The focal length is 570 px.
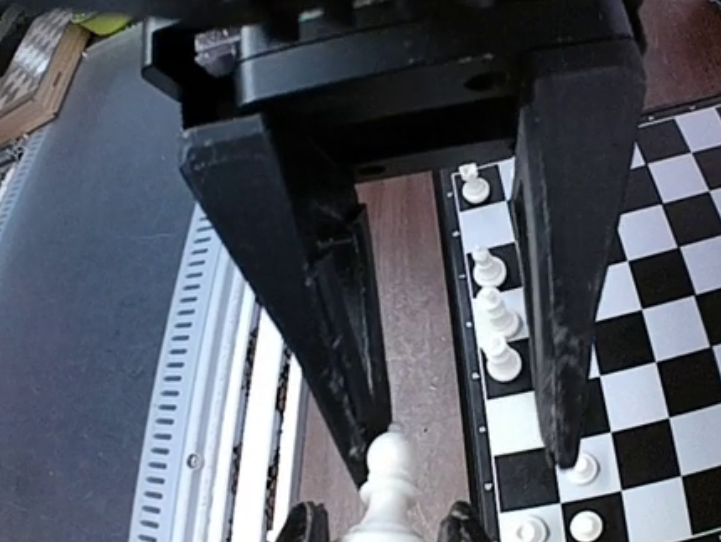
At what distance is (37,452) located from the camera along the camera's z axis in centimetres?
42.6

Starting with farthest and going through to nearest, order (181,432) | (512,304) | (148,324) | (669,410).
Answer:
(148,324) > (181,432) > (512,304) > (669,410)

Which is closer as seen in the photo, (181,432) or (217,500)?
(217,500)

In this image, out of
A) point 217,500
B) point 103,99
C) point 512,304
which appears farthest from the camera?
point 103,99

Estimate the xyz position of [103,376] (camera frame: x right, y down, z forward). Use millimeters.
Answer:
(-213, 90, 436)

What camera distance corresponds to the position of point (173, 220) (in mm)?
489

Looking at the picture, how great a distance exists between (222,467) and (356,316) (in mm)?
282

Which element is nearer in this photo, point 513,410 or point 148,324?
point 513,410

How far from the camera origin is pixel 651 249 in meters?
0.30

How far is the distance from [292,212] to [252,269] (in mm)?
13

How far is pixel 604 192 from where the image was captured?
8.7cm

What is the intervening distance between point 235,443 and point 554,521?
0.692 ft

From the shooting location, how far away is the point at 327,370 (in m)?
0.11

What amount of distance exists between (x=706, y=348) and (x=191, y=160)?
27.8 centimetres

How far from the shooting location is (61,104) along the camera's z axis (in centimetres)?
71.0

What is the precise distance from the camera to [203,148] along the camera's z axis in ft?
0.31

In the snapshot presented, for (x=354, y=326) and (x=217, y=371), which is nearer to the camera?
(x=354, y=326)

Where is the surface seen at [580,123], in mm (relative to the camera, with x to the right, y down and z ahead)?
(35, -23, 84)

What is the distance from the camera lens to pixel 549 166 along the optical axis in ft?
0.29

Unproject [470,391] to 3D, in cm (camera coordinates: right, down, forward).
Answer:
(6.0, 6.7, 30.7)

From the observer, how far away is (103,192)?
559mm

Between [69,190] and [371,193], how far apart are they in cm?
38.3

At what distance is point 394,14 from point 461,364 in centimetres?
25.3
